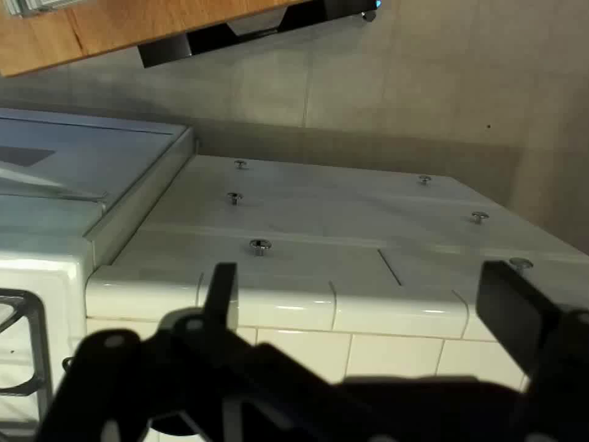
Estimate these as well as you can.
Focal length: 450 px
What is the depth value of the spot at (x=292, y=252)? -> ~62.9 cm.
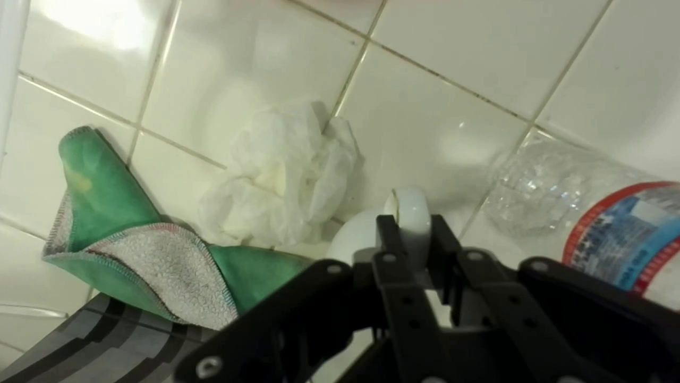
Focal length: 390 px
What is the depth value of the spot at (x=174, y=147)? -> ~25.9 cm.
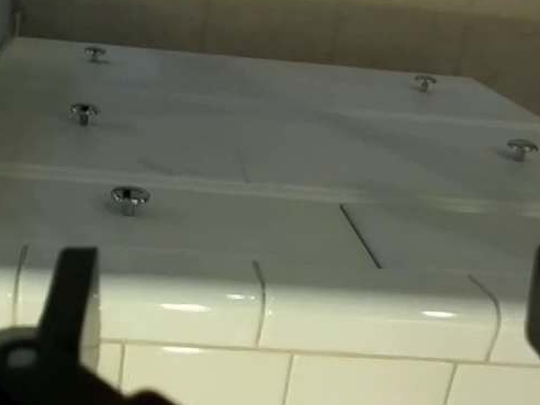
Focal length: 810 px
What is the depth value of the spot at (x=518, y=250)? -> ~64.4 cm.
